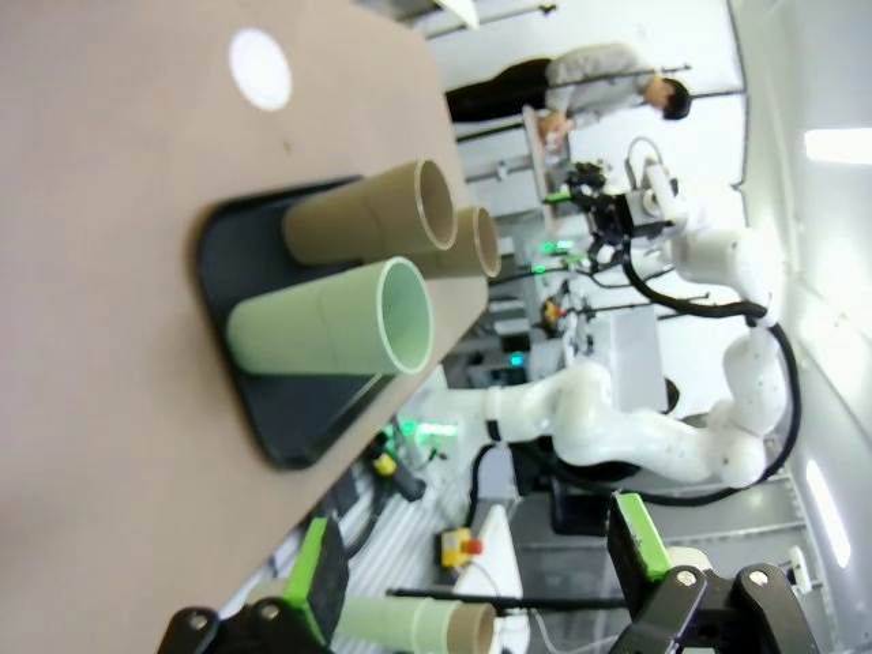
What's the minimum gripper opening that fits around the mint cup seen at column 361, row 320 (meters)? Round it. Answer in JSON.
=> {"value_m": 0.07}
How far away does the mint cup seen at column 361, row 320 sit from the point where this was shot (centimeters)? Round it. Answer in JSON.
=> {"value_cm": 33}
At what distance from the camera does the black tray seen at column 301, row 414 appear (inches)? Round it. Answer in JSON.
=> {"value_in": 19}
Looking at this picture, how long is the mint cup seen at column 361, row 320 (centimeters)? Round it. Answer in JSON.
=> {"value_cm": 17}
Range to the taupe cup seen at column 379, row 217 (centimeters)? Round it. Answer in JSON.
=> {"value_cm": 42}
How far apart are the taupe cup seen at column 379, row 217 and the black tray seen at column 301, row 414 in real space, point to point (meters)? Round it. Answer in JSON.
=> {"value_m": 0.21}
